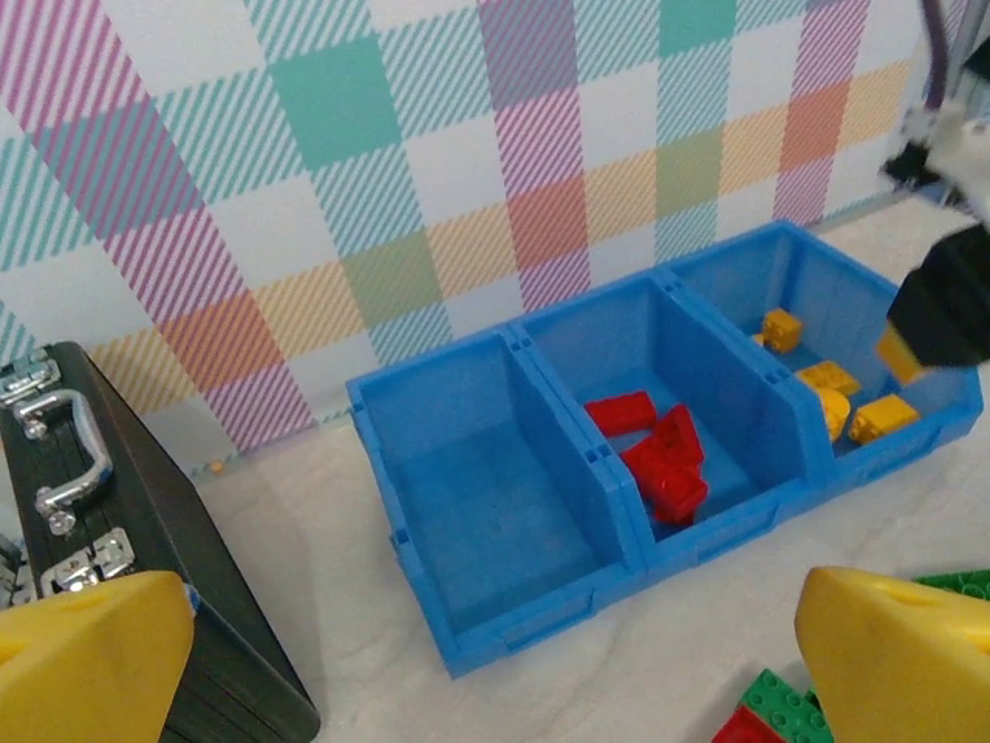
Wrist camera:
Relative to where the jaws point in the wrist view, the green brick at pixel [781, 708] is 28.3cm down.
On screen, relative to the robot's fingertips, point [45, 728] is lower.
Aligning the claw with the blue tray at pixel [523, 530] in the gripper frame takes 3.2cm to the right and 27.5cm down.
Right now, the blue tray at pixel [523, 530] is 43.9cm from the gripper tips.
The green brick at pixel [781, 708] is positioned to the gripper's right.
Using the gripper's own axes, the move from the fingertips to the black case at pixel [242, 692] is 13.7cm to the left, 23.6cm down and 15.7cm forward.
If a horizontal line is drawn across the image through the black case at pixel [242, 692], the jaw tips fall above it.
